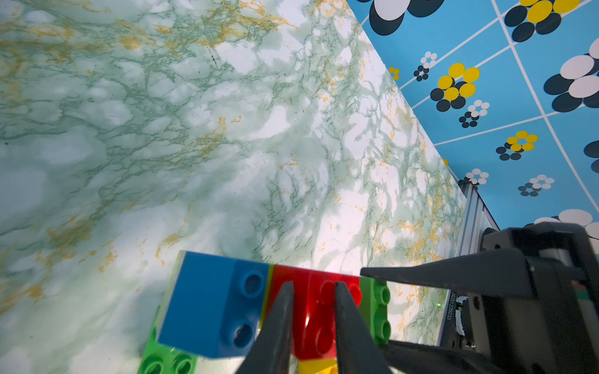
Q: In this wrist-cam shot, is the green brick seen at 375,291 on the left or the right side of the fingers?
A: right
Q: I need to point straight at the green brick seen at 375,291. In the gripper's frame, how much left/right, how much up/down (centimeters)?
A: 3.9 right / 2.4 down
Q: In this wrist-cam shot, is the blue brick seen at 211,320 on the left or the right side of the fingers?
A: left
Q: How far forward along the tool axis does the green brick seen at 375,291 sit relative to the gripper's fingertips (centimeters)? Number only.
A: 1.9
